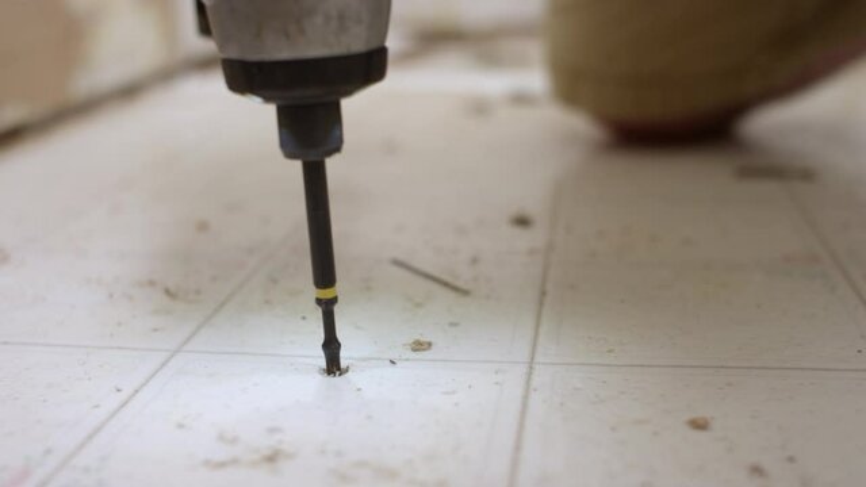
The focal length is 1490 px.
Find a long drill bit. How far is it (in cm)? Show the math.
Location: (322, 260)
Opposite edges: (314, 163), (333, 374)
Apparent size = √((333 - 314)² + (374 - 163)²) = 212 px
True size ≈ 7.2 cm
Depth = focal length × true size / apparent size = 1490 × 7.2 / 212 = 50.6 cm
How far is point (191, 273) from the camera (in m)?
0.639
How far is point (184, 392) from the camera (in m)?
0.521
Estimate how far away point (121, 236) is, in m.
0.697
